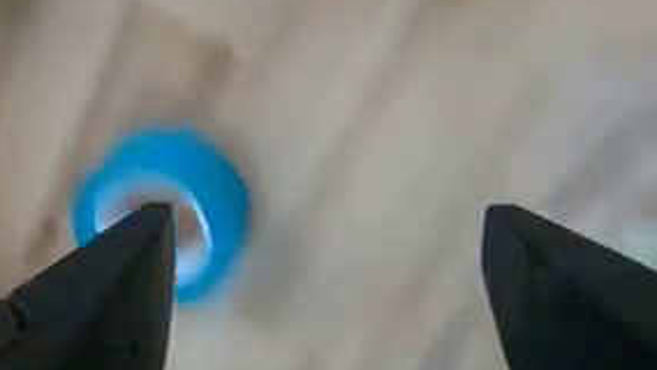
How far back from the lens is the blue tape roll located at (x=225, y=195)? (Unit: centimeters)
26.9
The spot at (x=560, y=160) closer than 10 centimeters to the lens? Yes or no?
no
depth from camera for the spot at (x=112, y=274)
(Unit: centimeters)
7.8
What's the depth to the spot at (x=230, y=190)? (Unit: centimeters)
27.3
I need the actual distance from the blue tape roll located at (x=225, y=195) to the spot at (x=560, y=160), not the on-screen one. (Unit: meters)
0.118
